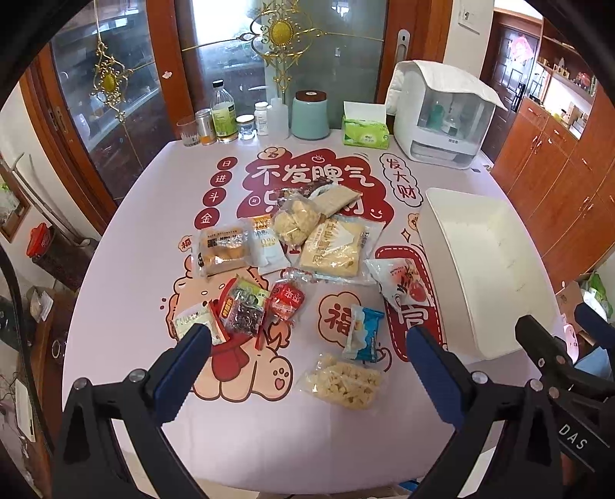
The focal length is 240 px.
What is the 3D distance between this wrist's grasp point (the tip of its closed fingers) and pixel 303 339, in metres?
0.209

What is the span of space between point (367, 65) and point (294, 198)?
1.748ft

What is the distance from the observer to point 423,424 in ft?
0.809

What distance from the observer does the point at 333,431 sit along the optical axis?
250mm

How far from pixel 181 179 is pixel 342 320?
0.519 metres

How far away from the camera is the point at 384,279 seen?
324 millimetres

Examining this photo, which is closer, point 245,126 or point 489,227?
point 489,227

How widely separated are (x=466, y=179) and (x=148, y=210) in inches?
34.55

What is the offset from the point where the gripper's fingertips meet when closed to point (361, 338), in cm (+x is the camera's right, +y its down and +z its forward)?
(7.6, 7.2, 17.5)

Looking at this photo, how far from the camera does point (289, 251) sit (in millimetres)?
407

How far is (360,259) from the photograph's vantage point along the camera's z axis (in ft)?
1.306

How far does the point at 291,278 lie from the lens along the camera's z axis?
377 mm

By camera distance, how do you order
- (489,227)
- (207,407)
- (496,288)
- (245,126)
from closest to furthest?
(207,407) < (496,288) < (489,227) < (245,126)

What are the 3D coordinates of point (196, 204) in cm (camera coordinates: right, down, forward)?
(-24.2, -12.5, 47.6)

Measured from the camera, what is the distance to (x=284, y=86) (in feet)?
1.871

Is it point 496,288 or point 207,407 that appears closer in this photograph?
point 207,407

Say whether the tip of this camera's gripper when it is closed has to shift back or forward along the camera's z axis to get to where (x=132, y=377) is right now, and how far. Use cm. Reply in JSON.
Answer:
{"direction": "back", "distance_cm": 7.0}

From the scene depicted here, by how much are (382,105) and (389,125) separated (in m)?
0.106

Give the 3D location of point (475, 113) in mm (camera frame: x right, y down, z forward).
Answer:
(460, -400, 421)

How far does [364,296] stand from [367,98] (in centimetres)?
63.5

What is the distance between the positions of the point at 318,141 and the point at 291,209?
34.4cm

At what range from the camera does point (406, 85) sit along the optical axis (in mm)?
467

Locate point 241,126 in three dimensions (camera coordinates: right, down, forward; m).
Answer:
(-0.191, -0.394, 0.601)

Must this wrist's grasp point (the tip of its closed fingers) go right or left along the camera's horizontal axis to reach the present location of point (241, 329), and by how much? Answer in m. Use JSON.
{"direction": "left", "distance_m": 0.088}

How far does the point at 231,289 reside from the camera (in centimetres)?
32.7

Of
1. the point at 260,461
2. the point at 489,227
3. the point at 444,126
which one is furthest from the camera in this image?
the point at 444,126

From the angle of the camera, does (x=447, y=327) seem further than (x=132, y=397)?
Yes
